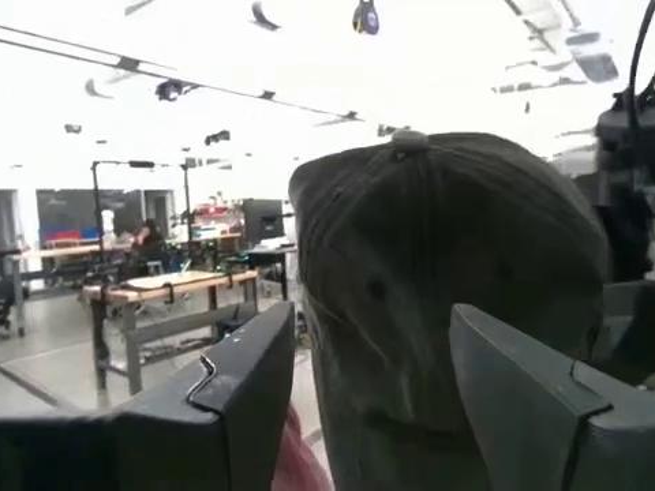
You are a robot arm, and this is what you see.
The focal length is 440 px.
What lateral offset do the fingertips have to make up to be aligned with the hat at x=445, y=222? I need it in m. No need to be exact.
Roughly 0.03 m right.
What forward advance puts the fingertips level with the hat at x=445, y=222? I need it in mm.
64 mm.
